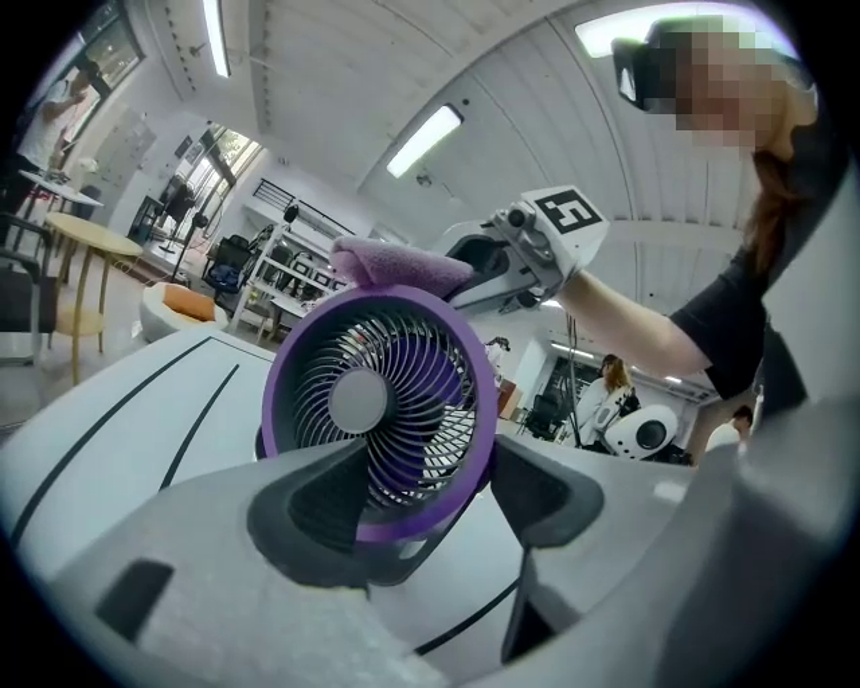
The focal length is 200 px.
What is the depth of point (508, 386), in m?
4.94
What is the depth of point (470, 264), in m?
0.22
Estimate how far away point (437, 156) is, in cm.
186.9
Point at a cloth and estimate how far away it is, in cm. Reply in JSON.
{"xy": [366, 261], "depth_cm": 13.9}
